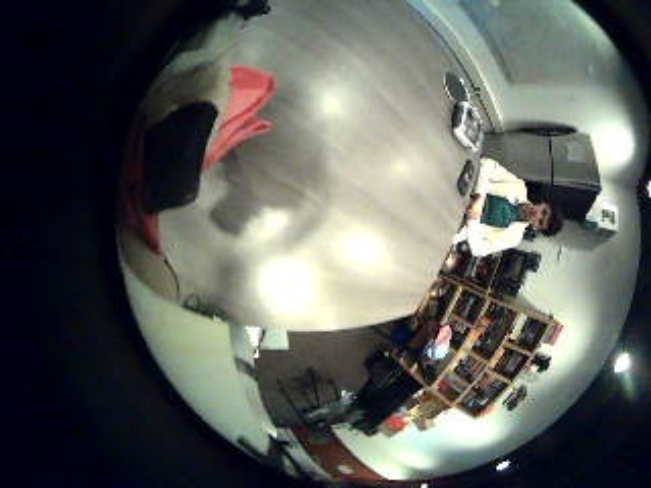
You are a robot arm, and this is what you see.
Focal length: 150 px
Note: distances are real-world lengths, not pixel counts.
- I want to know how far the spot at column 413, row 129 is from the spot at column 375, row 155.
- 153mm.
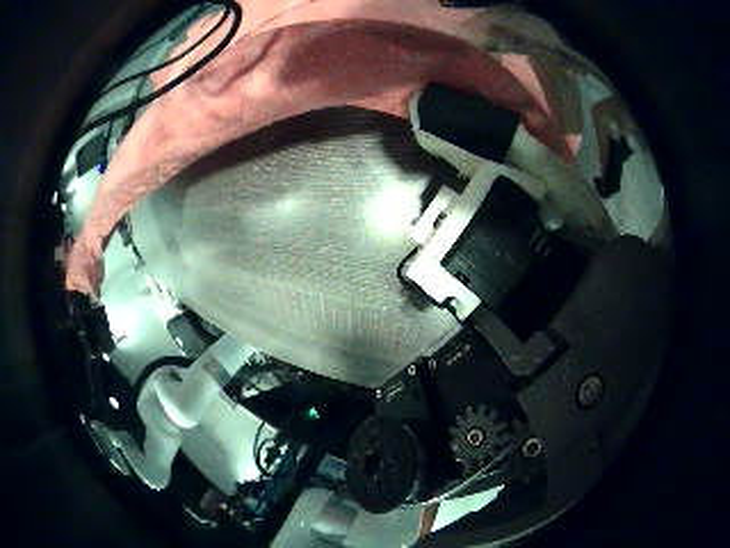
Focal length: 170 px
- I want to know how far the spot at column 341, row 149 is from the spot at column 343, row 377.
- 230mm.
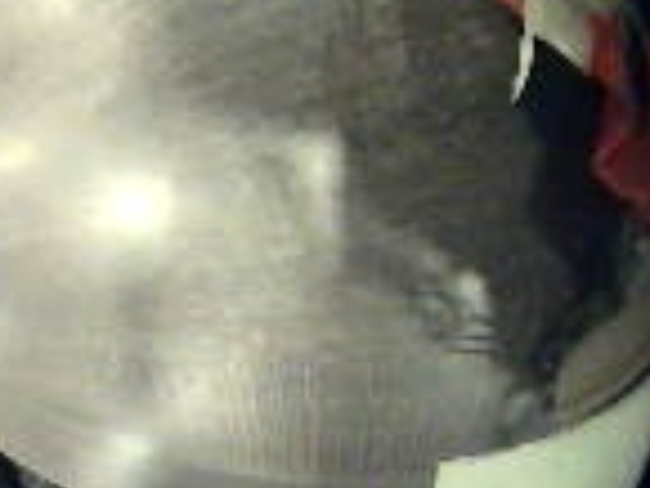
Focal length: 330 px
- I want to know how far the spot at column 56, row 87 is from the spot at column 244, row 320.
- 107mm.
